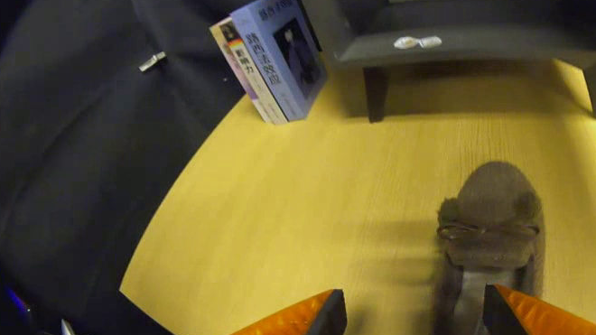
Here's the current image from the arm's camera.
Between the pale wood-grain table near (298,214) and the surface at (396,71), which is further from where the shot was taken? Answer: surface at (396,71)
From the camera, how far is the fuzzy brown suede-like shoe near (487,268) in cm? Just the number. Answer: 18.6
What's the camera's distance to the surface at (520,266) in cm? Just the number. Answer: 17.1
